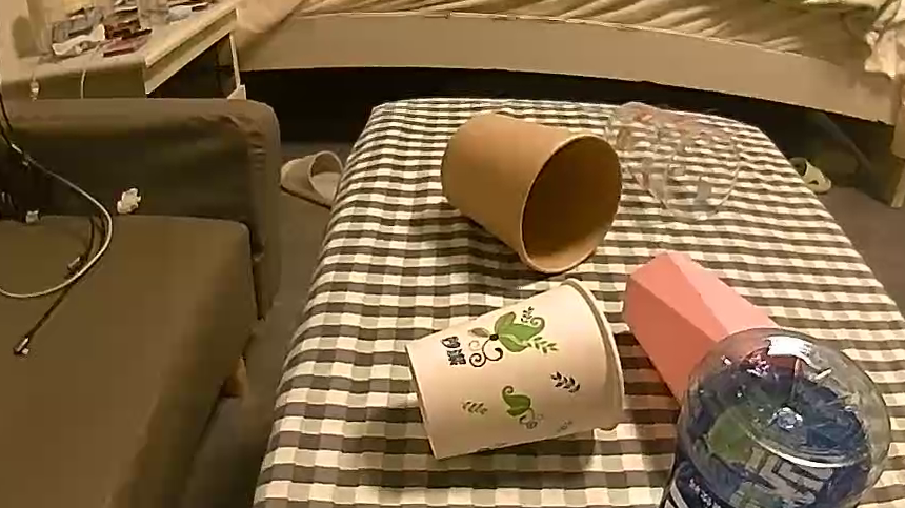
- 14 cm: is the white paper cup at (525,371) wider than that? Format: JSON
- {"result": false}
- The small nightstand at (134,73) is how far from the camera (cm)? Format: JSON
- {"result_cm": 93.6}
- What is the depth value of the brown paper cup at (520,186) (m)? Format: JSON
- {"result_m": 0.353}
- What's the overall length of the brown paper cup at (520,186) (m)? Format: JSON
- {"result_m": 0.114}
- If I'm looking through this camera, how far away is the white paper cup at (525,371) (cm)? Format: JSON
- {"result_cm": 26.0}
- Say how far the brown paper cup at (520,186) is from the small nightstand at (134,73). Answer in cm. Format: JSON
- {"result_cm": 90.4}
